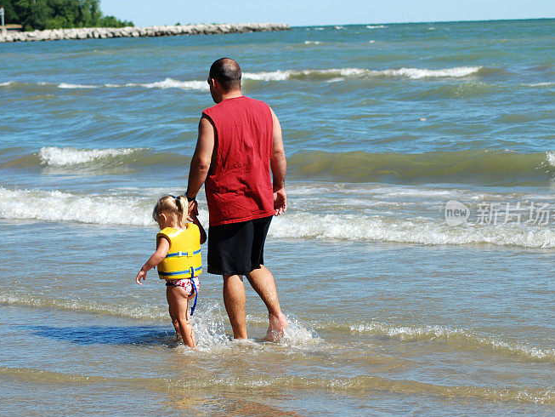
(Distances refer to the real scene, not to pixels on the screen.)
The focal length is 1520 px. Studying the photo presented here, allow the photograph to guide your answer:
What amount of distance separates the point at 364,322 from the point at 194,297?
1.21m

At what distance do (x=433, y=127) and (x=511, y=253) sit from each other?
55.0 feet

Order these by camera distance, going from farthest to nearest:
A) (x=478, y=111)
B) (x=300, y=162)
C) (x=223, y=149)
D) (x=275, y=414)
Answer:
(x=478, y=111), (x=300, y=162), (x=223, y=149), (x=275, y=414)

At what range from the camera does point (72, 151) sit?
92.2 ft

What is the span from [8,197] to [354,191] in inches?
174

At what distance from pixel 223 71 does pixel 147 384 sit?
1.78 meters

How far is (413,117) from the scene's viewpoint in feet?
106

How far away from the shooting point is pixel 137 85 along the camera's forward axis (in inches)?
2130

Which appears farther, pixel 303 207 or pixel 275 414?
pixel 303 207

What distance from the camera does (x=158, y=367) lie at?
8372mm

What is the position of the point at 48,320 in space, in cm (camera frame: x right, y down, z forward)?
(-155, 76, 1027)

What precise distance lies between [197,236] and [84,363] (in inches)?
38.7

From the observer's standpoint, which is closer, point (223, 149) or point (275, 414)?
point (275, 414)

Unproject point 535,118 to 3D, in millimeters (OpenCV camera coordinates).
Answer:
(5114, -1775, 30001)

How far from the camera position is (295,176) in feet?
76.6

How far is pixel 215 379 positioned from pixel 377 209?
918 centimetres

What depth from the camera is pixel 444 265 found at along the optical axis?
12329mm

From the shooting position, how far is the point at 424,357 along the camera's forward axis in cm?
843

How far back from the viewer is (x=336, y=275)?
1196 cm

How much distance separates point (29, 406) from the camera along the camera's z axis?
7.28 metres

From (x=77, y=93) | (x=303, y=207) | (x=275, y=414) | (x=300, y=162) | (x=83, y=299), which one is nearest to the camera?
(x=275, y=414)

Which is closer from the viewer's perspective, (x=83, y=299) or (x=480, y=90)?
(x=83, y=299)

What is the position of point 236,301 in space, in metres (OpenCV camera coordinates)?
(-0.24, 0.55, 8.91)
